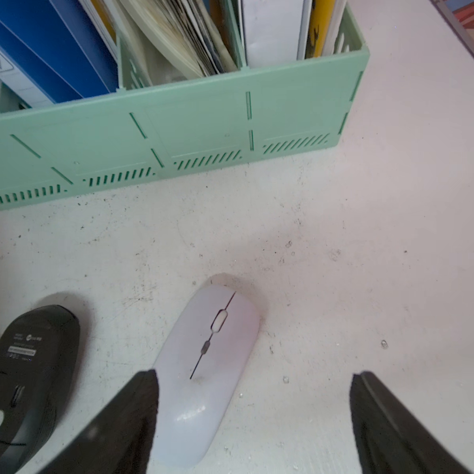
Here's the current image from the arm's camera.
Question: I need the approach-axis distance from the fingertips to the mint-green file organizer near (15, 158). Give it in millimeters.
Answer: 137 mm more.

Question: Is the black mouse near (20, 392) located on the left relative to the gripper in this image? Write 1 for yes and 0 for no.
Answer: 1

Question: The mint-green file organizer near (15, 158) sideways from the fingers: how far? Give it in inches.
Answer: 7.2 in left to line up with the mint-green file organizer near (15, 158).

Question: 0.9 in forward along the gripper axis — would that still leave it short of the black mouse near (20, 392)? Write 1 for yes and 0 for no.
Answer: 1

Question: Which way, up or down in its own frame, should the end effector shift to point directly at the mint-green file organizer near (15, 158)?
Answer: For pointing at the mint-green file organizer near (15, 158), the required vertical shift in the end effector's frame is up.

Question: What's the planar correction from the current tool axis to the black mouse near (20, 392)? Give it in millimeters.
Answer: The alignment correction needed for the black mouse near (20, 392) in the gripper's own frame is 157 mm left and 75 mm down.

